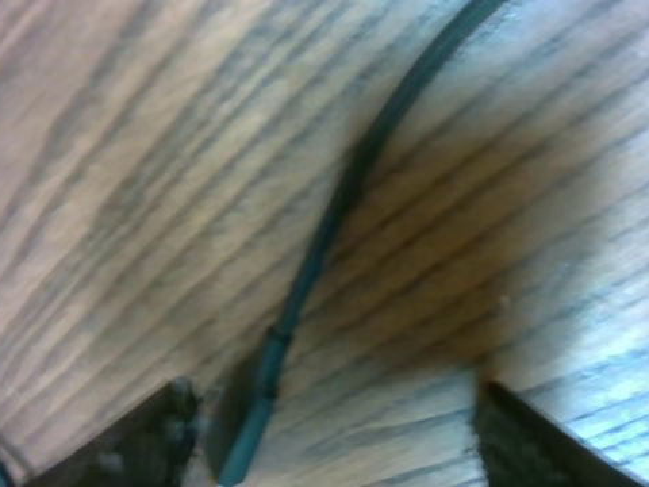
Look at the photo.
Question: Is the gap between the camera and point <257, 225> smaller than 5.4 cm? Return a boolean.
Answer: false

Question: What's the straight distance from point <544, 39> over to point <523, 326> in centimeters? Tell me briefly.
Answer: Taking depth into account, point <544, 39> and point <523, 326> are 5.6 cm apart.

Question: Which is more close to camera, point <596, 461> or point <609, 323>? Tell me briefly.
Answer: Of point <596, 461> and point <609, 323>, the shallower in depth is point <596, 461>.

Question: Is the camera more than 4 cm away from point <280, 80>? Return a boolean.
Answer: true

Question: For this image, determine the depth of point <523, 326>. In centimeters, please. Tell me briefly.
Answer: Point <523, 326> sits 9.0 cm from the camera.

Question: Could you work out the distance between point <509, 79> and point <257, 225> in centimeters? Tell me briefly.
Answer: Point <509, 79> and point <257, 225> sit about 6.0 cm from each other.

